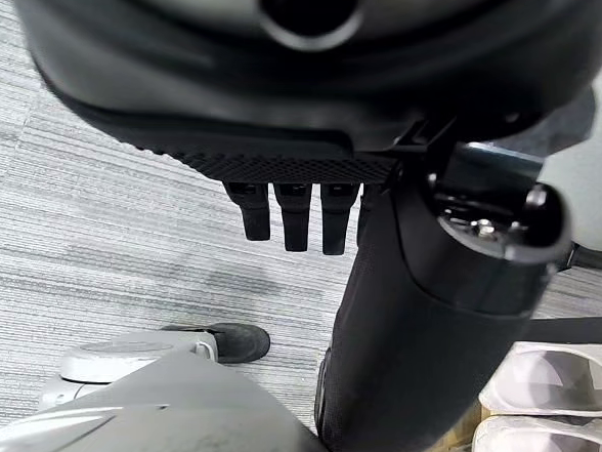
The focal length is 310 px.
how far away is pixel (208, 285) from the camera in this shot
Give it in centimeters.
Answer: 55.1 centimeters
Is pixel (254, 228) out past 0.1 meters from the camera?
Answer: Yes
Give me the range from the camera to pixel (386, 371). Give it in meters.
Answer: 0.061 meters
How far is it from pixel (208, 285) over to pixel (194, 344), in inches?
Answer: 6.4 inches
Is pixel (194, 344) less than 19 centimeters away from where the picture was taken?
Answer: No
